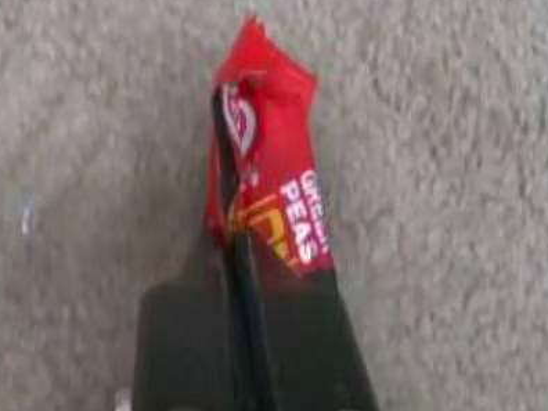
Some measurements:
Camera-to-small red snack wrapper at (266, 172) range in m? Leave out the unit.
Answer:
0.129
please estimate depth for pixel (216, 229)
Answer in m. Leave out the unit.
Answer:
0.132
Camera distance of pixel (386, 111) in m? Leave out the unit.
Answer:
0.162
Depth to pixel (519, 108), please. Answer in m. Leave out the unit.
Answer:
0.176
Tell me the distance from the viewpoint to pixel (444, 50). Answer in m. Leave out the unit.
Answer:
0.171
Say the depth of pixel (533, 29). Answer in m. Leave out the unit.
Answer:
0.182
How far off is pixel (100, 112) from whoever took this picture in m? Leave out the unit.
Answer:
0.136
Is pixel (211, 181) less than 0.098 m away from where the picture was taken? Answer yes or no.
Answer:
No.
